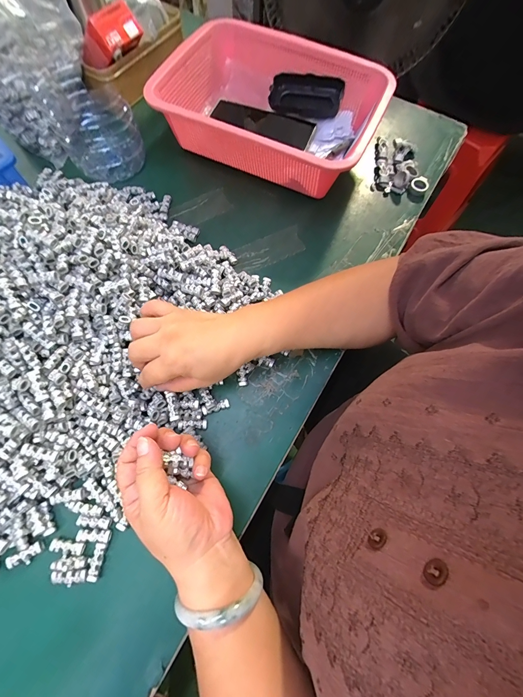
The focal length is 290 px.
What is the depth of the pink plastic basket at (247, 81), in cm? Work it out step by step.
Endpoints: (162, 64), (370, 142)
Actual size: about 33.2 cm
Size in pixels = sqrt((370 - 162)^2 + (142 - 64)^2) = 222 px
Distance = focal length * actual size / size in pixels = 290 * 33.2 / 222 = 43.4 cm
